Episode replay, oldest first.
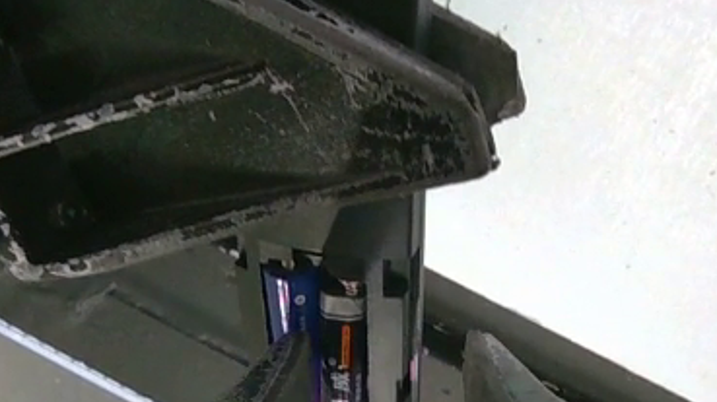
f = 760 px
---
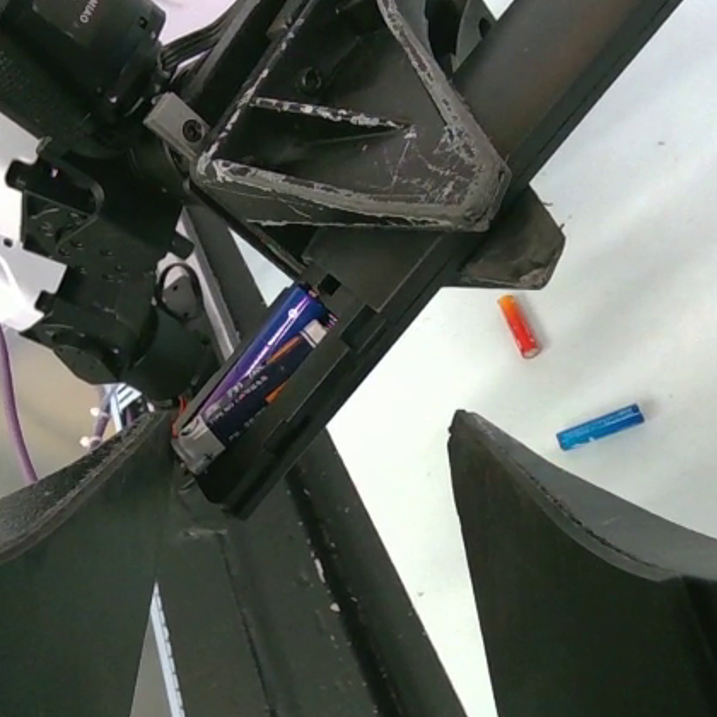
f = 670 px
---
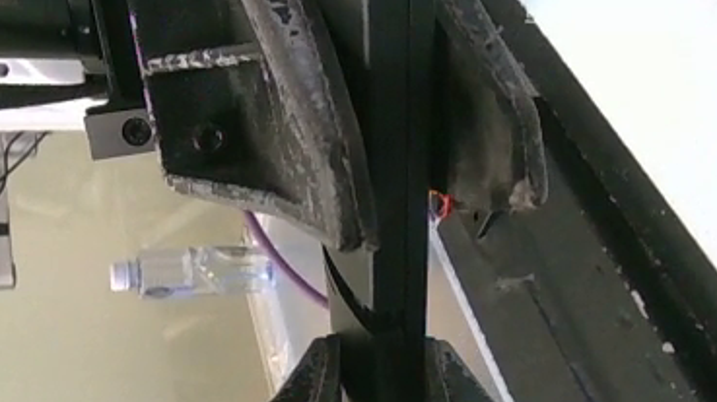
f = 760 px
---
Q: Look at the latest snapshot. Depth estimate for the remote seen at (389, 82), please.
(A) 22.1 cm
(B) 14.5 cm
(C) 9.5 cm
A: C
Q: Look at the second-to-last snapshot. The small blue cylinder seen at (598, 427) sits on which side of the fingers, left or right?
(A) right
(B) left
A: A
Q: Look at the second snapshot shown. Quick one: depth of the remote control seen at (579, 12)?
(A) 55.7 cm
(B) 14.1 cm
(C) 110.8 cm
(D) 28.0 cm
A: B
